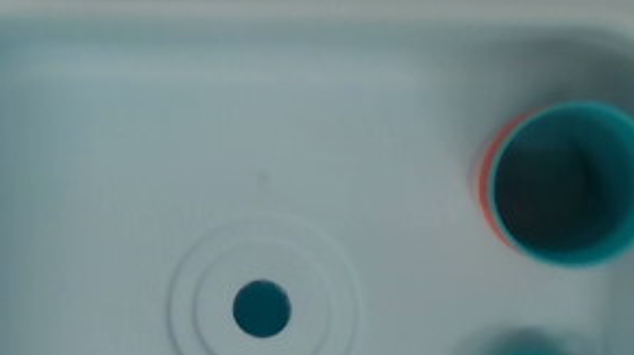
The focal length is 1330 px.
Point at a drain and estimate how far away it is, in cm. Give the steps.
Pixel: (262, 297)
Endpoints: (171, 309), (358, 309)
Apparent size = 358 - 171 = 187 px
Real size ≈ 5.8 cm
Depth = focal length × real size / apparent size = 1330 × 5.8 / 187 = 41.3 cm
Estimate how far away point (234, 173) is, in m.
0.408
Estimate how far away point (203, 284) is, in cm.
41.4
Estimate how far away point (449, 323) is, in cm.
40.7
